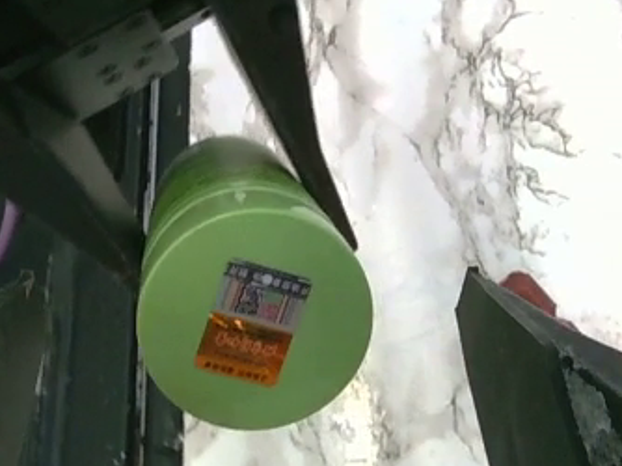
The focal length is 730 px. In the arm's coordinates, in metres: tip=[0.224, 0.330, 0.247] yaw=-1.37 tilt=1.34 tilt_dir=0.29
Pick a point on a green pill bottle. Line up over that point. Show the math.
Green pill bottle: pixel (252, 317)
Where the gripper would land: (250, 298)
Gap right in the image ≈ -0.001 m
Gap up in the image ≈ -0.003 m
Image right, in the arm's axes = (cos(yaw), sin(yaw)) = (cos(-1.37), sin(-1.37)) = (0.199, -0.980)
Image up, in the arm's axes = (-sin(yaw), cos(yaw)) = (0.980, 0.199)
Move = gap right × image right + gap up × image up = -0.001 × (0.199, -0.980) + (-0.003) × (0.980, 0.199) = (-0.003, 0.000) m
Target = tip + move = (0.224, 0.330) + (-0.003, 0.000) = (0.221, 0.330) m
Distance to move = √((-0.003)² + 0.000²) = 0.003 m
Lined up to begin with (within 0.02 m)? 0.003 < 0.02, so yes
